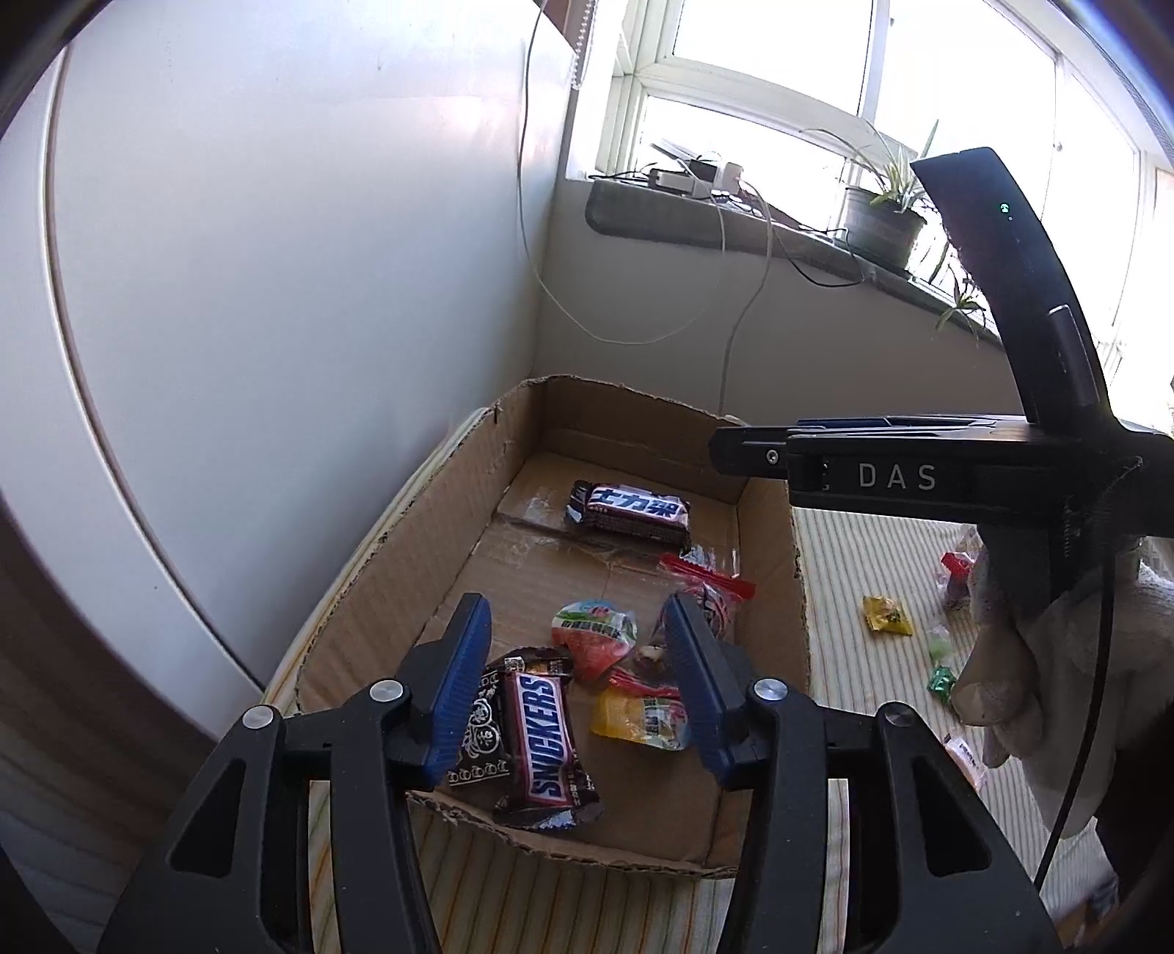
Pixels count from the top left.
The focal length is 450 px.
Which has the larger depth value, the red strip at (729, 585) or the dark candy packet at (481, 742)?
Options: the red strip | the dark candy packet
the red strip
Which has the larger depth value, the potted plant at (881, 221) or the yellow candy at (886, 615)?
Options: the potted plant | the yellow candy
the potted plant
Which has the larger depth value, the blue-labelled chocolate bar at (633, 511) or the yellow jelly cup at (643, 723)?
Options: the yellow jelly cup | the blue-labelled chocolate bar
the blue-labelled chocolate bar
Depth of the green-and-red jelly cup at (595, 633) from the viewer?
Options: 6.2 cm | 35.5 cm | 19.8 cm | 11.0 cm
19.8 cm
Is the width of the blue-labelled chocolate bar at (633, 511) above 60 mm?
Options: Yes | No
No
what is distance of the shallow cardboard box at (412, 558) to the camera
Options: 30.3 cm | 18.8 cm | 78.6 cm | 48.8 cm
18.8 cm
